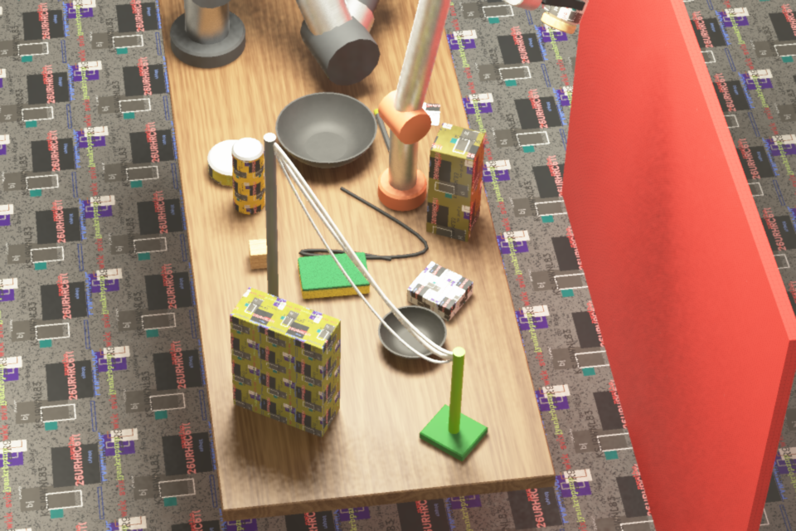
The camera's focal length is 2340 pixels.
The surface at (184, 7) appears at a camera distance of 13.5 ft.
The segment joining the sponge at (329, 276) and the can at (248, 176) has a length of 0.7 ft.
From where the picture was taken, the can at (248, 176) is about 12.6 ft away.
